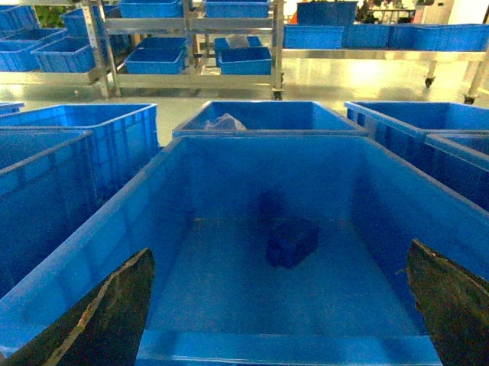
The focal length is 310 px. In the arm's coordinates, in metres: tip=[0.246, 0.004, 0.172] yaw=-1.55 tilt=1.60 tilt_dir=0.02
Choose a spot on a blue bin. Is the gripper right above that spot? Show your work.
Blue bin: pixel (92, 252)
Spot straight below the gripper: below the image
Error right in the image ≈ -0.125 m
Error up in the image ≈ 0.100 m
Image right, in the arm's axes = (cos(yaw), sin(yaw)) = (cos(-1.55), sin(-1.55)) = (0.021, -1.000)
Image up, in the arm's axes = (-sin(yaw), cos(yaw)) = (1.000, 0.021)
Move = error right · image right + error up · image up = -0.125 · (0.021, -1.000) + 0.100 · (1.000, 0.021) = (0.097, 0.127) m
Goal = tip + move = (0.246, 0.004) + (0.097, 0.127) = (0.343, 0.131) m
Length of the move = √(0.097² + 0.127²) = 0.160 m
Lined up (within 0.02 m)? 0.160 ≥ 0.02, so no
